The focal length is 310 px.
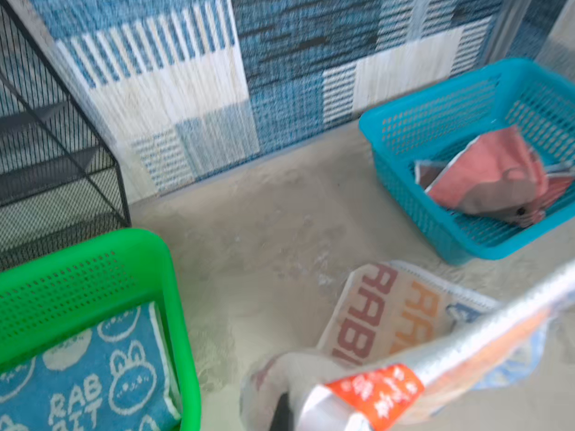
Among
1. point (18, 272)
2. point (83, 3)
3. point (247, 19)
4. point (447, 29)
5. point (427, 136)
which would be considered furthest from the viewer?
point (447, 29)

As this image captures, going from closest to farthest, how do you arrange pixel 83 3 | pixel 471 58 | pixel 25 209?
pixel 83 3 → pixel 25 209 → pixel 471 58

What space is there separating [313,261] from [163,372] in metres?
0.224

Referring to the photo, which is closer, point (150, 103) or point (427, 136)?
point (150, 103)

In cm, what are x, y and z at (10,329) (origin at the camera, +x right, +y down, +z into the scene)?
(-34.3, 13.3, 40.7)

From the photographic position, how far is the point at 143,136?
0.488m

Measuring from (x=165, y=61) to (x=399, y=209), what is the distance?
15.83 inches

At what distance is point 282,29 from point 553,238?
0.498 metres

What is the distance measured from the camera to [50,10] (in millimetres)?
342

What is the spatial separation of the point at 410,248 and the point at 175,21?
17.08 inches

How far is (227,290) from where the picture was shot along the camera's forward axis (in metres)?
0.444

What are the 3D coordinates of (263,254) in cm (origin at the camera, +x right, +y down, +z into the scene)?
(-3.5, 5.3, 47.0)

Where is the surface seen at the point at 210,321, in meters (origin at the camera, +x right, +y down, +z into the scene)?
(-0.102, 0.130, 0.423)

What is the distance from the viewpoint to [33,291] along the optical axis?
0.387 metres

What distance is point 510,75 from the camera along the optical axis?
524 millimetres

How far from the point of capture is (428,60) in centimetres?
62.6

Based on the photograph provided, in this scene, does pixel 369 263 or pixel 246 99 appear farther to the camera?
pixel 246 99

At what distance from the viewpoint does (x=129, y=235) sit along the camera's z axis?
38.9 cm

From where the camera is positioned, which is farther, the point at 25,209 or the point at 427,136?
the point at 427,136

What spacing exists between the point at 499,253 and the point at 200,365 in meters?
0.367

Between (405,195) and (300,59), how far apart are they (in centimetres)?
27.1

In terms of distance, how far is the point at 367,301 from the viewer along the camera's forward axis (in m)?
0.419

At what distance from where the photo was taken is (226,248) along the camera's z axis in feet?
1.581
